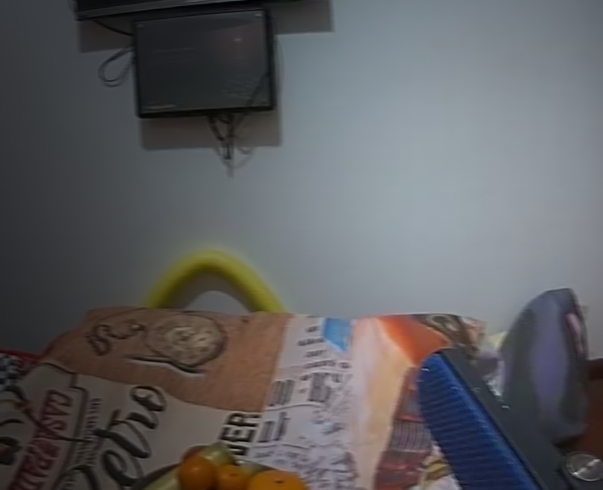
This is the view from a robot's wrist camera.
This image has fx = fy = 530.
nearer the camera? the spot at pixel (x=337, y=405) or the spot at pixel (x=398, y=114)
spot at pixel (x=337, y=405)
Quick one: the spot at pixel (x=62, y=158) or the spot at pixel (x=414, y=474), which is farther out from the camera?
spot at pixel (x=62, y=158)
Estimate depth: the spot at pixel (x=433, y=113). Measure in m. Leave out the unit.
1.50
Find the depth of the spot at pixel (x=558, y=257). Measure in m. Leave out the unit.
1.62
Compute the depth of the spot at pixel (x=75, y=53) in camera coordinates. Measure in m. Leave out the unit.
1.43
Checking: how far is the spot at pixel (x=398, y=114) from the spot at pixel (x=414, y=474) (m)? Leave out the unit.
1.15
